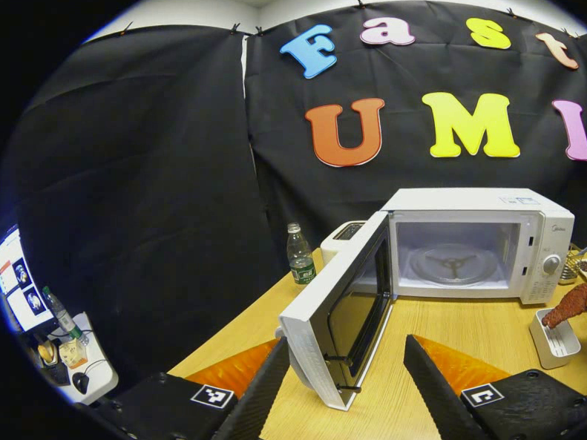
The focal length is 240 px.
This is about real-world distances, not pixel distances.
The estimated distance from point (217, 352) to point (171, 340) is 55 centimeters.
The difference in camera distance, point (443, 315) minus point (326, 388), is 16 centimeters.
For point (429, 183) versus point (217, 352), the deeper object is point (429, 183).
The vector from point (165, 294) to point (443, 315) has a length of 91 centimeters.
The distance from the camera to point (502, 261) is 39 centimeters.
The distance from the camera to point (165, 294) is 78 centimeters.
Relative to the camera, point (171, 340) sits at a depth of 78 centimeters.
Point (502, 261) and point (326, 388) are 50 centimeters apart.
